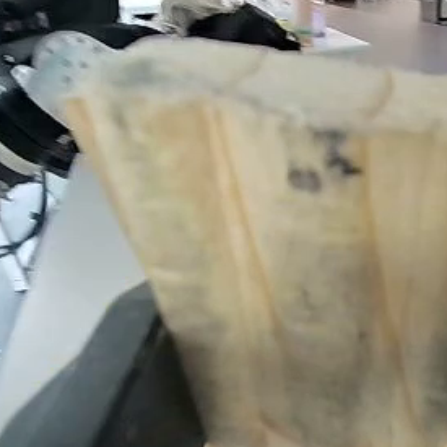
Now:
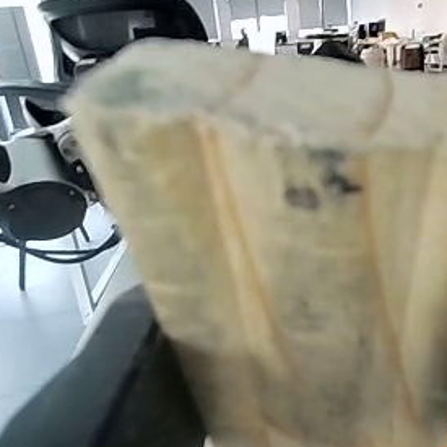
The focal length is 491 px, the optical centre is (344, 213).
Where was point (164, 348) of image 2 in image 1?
on the gripper
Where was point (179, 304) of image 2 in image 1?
on the gripper
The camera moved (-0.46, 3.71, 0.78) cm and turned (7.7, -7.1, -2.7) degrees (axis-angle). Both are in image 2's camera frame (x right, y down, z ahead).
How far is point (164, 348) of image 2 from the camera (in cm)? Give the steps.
Match in image 1: it moves with the camera, so can't triangulate
Depth by eye ~ 6.7 cm
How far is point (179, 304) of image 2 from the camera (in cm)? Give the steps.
Match in image 1: it moves with the camera, so can't triangulate
Depth by eye ~ 6.5 cm
